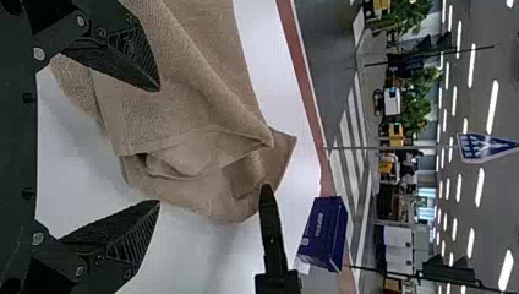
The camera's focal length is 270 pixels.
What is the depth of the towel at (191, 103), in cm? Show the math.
True size ≈ 16.7 cm
Opposite edges: (117, 156), (246, 65)
Size in the image = √((246 − 117)² + (156 − 65)²) = 158 px
Depth = focal length × true size / size in the image = 270 × 16.7 / 158 = 28.5 cm
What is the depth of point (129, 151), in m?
0.231
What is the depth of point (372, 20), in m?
7.792
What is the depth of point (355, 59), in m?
6.335
